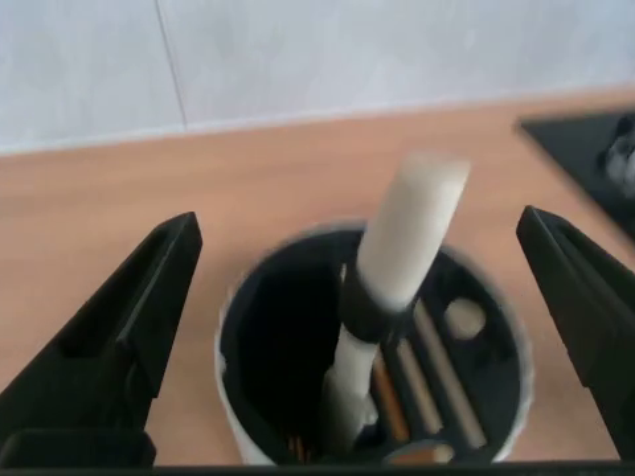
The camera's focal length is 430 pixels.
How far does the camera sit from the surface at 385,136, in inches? 24.3 inches
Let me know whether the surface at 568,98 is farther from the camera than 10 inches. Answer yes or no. yes
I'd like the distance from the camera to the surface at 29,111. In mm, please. 544 millimetres
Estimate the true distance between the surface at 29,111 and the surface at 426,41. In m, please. 0.529 metres
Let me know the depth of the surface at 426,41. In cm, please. 60.5 centimetres
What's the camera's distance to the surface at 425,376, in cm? 17.1 centimetres
